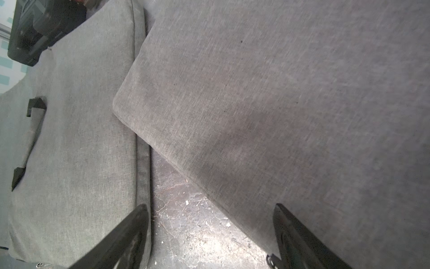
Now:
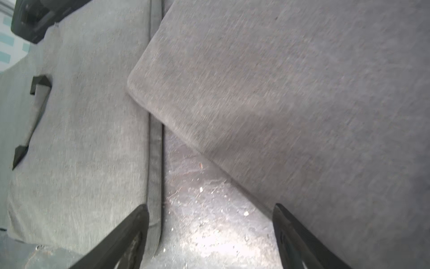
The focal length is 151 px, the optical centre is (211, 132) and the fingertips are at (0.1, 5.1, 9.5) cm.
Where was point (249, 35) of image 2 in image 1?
[218, 58]
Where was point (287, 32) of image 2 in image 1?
[252, 54]
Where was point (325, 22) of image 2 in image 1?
[284, 45]
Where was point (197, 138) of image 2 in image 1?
[175, 156]
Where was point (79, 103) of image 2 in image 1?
[71, 124]
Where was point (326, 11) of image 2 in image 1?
[285, 34]
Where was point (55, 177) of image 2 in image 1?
[50, 197]
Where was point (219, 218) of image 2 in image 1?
[204, 230]
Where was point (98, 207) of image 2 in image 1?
[91, 225]
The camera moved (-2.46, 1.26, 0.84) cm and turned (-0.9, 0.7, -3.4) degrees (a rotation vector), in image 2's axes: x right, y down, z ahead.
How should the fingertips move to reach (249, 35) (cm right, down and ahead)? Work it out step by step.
In image 1: (218, 58)
Lens distortion: small
Without the rotation = (218, 58) rotated by (0.9, -0.7, 3.4) degrees = (221, 56)
Disparity in x = 221 - 249 = -28 px
Pixels from centre = 221 - 211 = 10 px
Depth = (focal length * move right - pixels from centre * move ahead) / disparity = (151 * (-2.46) - 10 * 0.84) / (-28) = (-371.46 - 8.4) / (-28) = -379.86 / (-28) = 13.6 cm
Right of the camera: about 3.4 cm
Down from the camera: about -8.2 cm
Offset = (right, down, depth) - fingertips = (3.4, -8.2, 13.6) - (0.1, 5.1, 9.5) = (3.3, -13.3, 4.1) cm
Between the fingers? no
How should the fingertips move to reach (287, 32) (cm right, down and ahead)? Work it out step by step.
In image 1: (252, 54)
Lens distortion: small
Without the rotation = (252, 54) rotated by (0.9, -0.7, 3.4) degrees = (255, 54)
Disparity in x = 255 - 287 = -32 px
Pixels from centre = 255 - 211 = 44 px
Depth = (focal length * move right - pixels from centre * move ahead) / disparity = (151 * (-2.46) - 44 * 0.84) / (-32) = (-371.46 - 36.96) / (-32) = -408.42 / (-32) = 12.8 cm
Right of the camera: about 6.5 cm
Down from the camera: about -8.0 cm
Offset = (right, down, depth) - fingertips = (6.5, -8.0, 12.8) - (0.1, 5.1, 9.5) = (6.4, -13.1, 3.3) cm
Between the fingers? no
